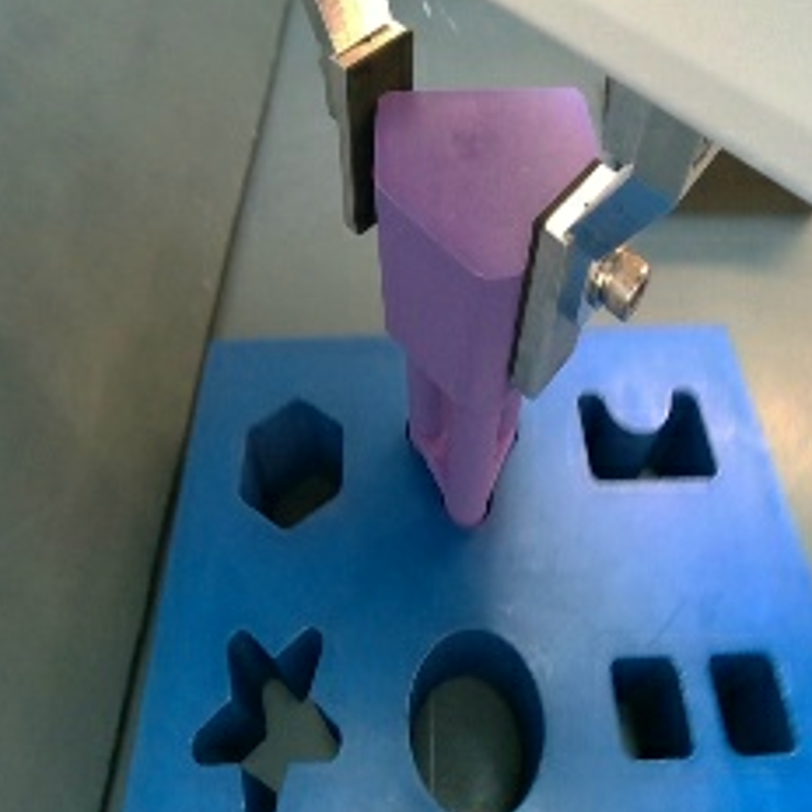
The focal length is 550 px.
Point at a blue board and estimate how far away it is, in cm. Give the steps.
Pixel: (638, 586)
Edges: (166, 579), (810, 579)
Size in pixels = 810 - 166 = 644 px
True size ≈ 22.8 cm
Distance = focal length · true size / size in pixels = 550 · 22.8 / 644 = 19.5 cm
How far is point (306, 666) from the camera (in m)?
0.196
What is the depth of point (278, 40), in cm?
44.5
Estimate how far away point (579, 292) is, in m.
0.123
